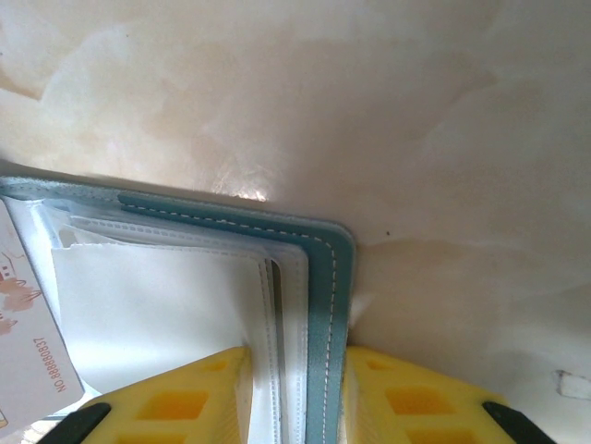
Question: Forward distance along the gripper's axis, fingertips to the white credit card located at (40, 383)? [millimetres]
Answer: 17 millimetres.

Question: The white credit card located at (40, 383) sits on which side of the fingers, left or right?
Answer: Left.

